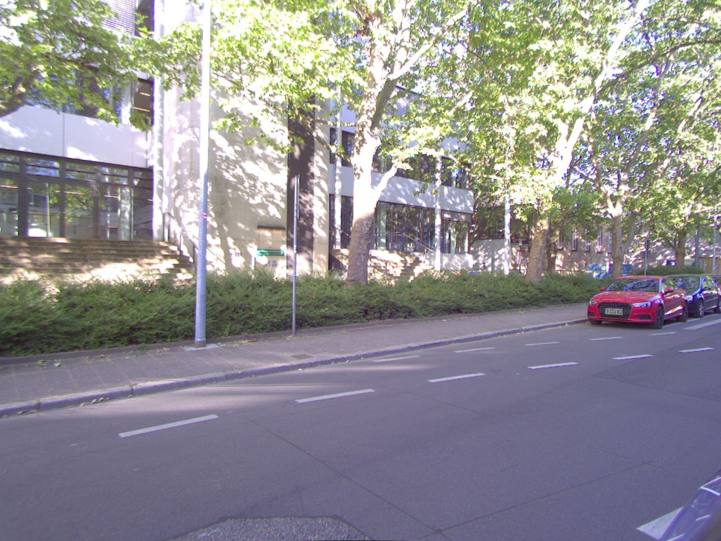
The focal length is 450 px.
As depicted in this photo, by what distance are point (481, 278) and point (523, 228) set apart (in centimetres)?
3314

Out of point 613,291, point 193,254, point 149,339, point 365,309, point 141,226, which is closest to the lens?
point 149,339

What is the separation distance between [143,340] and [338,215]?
14.5m

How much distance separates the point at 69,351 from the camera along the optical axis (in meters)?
6.83

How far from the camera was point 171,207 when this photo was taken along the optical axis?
16770 millimetres

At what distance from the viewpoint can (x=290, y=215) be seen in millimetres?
18643

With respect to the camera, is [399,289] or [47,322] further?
[399,289]

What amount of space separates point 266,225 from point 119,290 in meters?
9.57

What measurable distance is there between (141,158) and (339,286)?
12783mm

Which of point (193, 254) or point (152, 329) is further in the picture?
point (193, 254)

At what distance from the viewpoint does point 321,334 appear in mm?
9311

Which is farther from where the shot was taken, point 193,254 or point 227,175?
point 227,175

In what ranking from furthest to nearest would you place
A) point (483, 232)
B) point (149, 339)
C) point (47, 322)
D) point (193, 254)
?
point (483, 232) > point (193, 254) > point (149, 339) > point (47, 322)

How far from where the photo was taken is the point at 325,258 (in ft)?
65.4

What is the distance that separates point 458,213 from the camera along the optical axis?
33.8 metres

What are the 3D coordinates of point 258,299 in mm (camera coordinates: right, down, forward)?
(-2179, 584, 9558)

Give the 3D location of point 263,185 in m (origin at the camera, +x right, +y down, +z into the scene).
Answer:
(-3.86, -3.27, 17.77)

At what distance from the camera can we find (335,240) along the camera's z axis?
836 inches

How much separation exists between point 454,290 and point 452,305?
2.40ft

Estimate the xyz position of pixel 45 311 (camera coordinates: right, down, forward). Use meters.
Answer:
(-4.96, 0.62, 7.00)

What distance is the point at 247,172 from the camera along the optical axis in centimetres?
1732

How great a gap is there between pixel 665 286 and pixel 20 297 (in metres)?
15.3

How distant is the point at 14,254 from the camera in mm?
12555
